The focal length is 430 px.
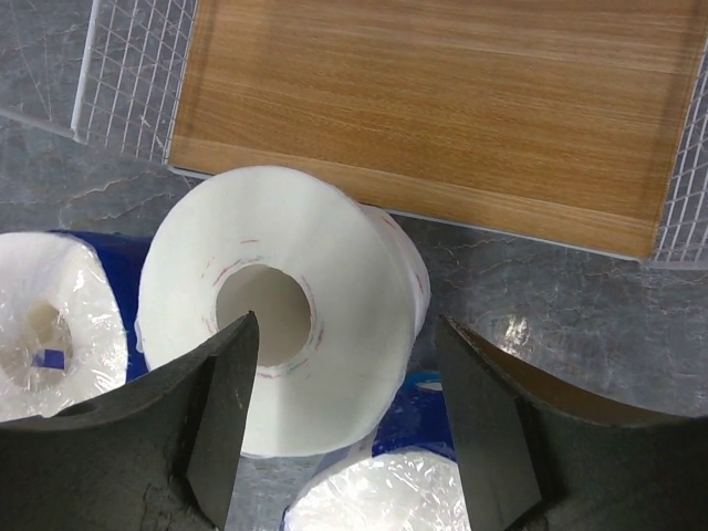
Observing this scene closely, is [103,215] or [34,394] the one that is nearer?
[34,394]

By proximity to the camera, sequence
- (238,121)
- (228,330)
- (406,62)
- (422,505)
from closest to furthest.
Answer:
(228,330) < (422,505) < (406,62) < (238,121)

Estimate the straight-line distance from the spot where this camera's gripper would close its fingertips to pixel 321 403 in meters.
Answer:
0.031

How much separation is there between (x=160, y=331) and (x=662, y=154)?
0.836ft

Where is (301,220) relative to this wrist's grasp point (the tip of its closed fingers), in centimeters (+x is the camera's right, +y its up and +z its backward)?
(-1.6, 3.7, -0.7)

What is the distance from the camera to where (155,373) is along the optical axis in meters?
0.096

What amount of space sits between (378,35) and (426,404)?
8.11 inches

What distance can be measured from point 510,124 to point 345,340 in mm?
161

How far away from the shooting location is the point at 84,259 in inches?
7.08

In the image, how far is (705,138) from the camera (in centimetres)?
22.1

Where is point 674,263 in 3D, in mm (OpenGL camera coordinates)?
(156, 1, -207)

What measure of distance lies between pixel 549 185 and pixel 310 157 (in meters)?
0.137

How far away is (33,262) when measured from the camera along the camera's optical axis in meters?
0.187

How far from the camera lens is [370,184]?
25.5 centimetres

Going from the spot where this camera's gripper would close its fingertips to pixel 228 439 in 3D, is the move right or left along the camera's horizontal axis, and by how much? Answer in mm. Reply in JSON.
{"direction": "left", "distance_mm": 31}

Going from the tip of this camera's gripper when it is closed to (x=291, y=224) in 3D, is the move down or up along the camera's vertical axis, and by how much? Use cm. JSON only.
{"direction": "up", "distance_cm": 3.6}

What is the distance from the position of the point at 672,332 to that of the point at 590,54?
156mm

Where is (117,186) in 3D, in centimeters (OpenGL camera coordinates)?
(-16.7, 5.7, -30.6)

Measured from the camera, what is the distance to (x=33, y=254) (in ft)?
0.612

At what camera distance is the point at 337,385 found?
0.154 meters

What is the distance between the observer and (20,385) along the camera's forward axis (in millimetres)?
190

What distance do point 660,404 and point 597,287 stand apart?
0.237ft

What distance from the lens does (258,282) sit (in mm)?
165

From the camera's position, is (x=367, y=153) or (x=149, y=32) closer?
(x=367, y=153)

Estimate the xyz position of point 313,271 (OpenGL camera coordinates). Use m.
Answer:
(-0.014, -0.002, -0.155)

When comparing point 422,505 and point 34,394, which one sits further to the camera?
point 34,394

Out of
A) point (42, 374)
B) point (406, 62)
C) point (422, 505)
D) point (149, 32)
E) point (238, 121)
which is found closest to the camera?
point (422, 505)
